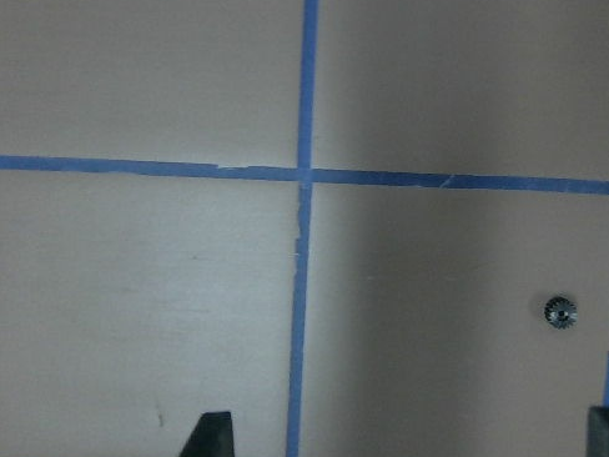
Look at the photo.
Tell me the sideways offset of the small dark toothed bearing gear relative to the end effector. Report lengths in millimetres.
right: 124mm
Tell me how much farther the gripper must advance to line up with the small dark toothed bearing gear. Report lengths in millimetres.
around 236mm
